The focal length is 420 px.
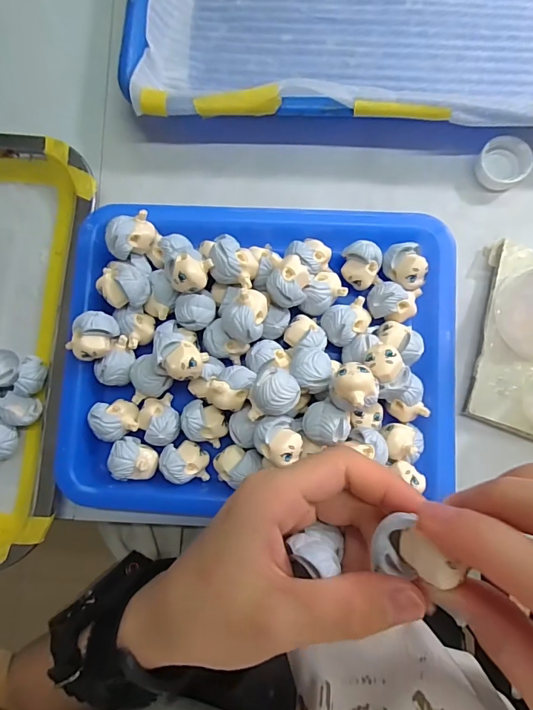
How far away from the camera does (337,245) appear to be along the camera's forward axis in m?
0.252

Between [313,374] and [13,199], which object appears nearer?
[313,374]

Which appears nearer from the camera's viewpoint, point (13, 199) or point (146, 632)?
point (146, 632)

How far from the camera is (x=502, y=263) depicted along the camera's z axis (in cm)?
25.5

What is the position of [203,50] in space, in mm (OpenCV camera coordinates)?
(-43, -208, 283)

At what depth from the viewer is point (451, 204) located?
0.883 feet

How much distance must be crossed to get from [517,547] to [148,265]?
0.222 m

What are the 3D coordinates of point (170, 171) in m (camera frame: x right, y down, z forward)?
(-0.065, -0.124, 0.278)

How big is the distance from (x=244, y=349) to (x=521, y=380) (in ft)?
0.533

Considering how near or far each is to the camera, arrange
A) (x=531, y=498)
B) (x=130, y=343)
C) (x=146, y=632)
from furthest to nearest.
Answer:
1. (x=130, y=343)
2. (x=146, y=632)
3. (x=531, y=498)

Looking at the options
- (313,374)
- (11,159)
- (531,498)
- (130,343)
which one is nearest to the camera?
(531,498)

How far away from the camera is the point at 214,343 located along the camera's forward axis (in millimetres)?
237

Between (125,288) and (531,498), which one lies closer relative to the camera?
(531,498)

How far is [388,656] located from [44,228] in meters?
0.323

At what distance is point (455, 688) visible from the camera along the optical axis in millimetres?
194

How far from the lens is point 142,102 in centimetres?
24.9

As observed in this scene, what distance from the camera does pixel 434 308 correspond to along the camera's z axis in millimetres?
240

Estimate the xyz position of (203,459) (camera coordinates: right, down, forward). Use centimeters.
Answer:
(-3.6, 6.0, 23.8)

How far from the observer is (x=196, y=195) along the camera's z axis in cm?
27.1

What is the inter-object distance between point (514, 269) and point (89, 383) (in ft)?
0.857

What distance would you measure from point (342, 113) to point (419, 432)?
0.190 metres

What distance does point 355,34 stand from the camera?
27.9 centimetres

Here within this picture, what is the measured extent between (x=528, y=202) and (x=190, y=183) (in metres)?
0.218
